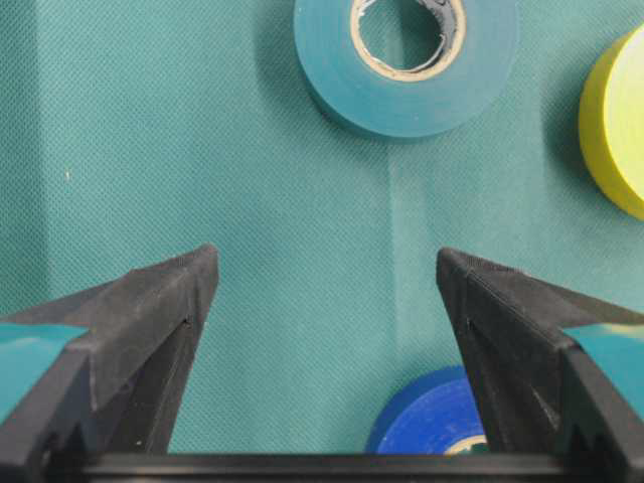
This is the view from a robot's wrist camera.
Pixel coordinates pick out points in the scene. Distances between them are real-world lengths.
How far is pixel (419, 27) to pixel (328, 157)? I get 0.056 meters.
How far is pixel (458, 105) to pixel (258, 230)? I get 0.078 meters.
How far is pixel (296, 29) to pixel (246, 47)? I get 0.024 meters.
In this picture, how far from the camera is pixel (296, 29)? The depth is 0.204 meters.
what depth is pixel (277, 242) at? About 0.220 meters.
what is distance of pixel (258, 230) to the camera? Roughly 0.220 meters from the viewpoint.
